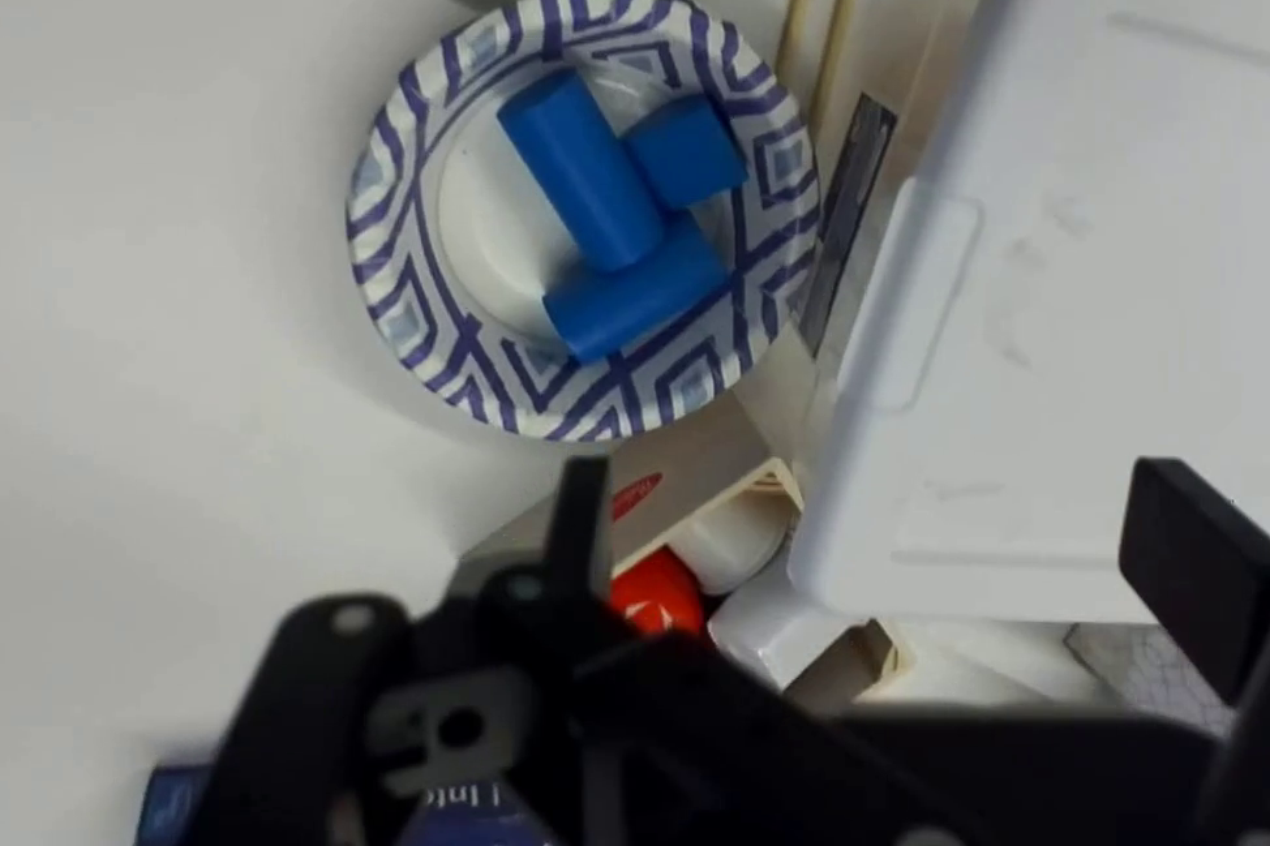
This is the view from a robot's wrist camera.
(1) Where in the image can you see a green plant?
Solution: No green plant in view.
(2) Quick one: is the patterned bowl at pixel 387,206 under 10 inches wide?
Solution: Yep.
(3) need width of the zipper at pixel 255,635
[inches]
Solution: Not found.
